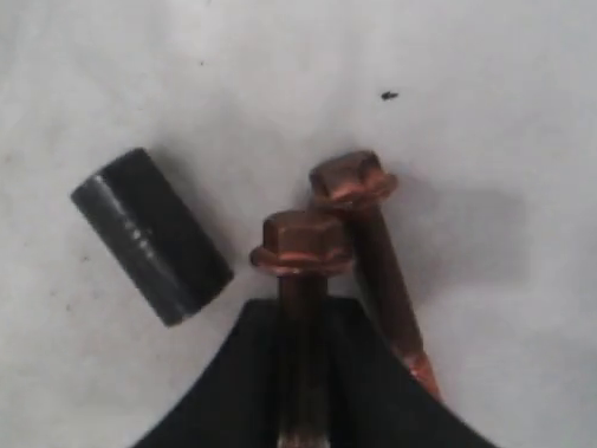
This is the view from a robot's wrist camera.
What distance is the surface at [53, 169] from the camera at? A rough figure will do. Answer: 5 inches
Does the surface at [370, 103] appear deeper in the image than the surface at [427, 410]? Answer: yes
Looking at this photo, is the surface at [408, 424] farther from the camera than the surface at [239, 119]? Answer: no
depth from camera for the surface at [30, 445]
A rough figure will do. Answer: 5 inches
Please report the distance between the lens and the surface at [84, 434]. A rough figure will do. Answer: 5 inches
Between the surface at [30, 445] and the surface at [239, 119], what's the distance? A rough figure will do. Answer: 3 inches
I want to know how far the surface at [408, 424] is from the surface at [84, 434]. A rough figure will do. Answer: 3 inches
